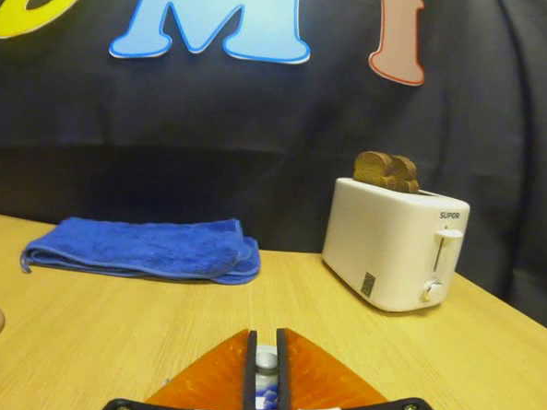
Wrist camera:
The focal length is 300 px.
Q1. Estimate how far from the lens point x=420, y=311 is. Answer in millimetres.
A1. Approximately 333 mm.

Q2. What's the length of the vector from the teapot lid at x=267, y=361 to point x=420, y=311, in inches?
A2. Roughly 12.1 in in a straight line.

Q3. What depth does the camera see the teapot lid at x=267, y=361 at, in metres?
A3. Somewhere near 0.112 m.

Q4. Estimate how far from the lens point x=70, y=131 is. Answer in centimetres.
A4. I'd estimate 41.8 cm.

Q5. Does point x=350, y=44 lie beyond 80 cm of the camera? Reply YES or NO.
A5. NO

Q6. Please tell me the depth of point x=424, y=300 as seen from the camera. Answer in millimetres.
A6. 318 mm from the camera.

